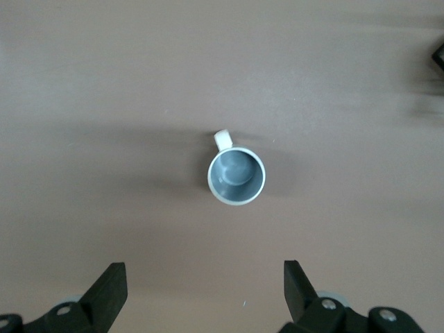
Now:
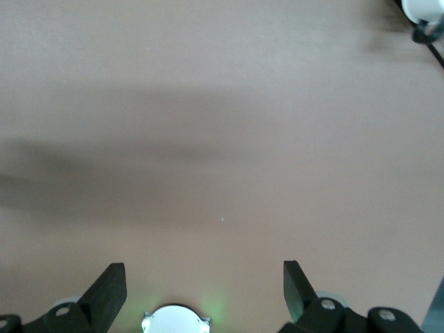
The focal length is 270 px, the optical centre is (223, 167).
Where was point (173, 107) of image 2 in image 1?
[191, 173]
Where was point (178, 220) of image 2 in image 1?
[191, 302]
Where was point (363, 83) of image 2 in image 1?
[406, 149]
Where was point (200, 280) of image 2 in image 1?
out of view
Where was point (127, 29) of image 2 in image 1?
[145, 90]
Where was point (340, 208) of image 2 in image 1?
[385, 291]
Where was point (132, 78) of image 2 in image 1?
[146, 141]
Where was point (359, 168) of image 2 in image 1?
[405, 244]
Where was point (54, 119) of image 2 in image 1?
[55, 184]
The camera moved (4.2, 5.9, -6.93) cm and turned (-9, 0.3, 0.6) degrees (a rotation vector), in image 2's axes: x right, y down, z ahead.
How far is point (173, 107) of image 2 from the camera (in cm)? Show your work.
Same point in image 1: (191, 173)
Lens distortion: small
Without the rotation = (191, 173) rotated by (9, -0.3, -0.6) degrees = (189, 131)
Shift in y = 131 − 107 = 24 px
Pixels from centre = 131 − 167 = -36 px
Depth = (focal length × move down − pixels from centre × move ahead) / shift = (270 × 5.9 − (-36) × (-6.93)) / 24 = (1593 − 249.48) / 24 = 1343.52 / 24 = 56.0 cm
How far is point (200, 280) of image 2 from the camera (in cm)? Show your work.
Same point in image 1: out of view, so can't triangulate
Estimated depth ≈ 70.0 cm
